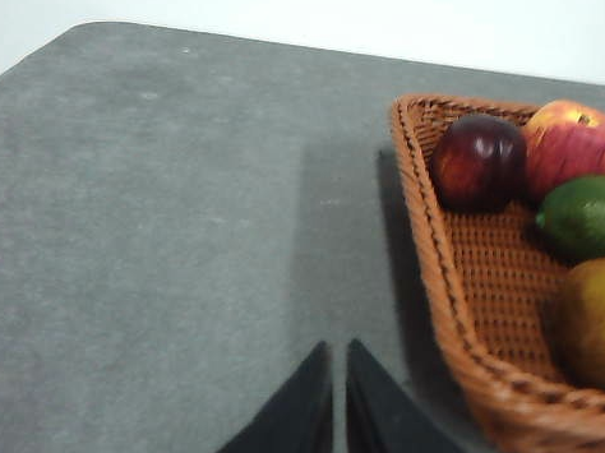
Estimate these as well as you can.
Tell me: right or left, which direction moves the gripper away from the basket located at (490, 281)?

Left.

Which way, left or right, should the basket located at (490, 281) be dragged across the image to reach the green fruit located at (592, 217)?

Right.

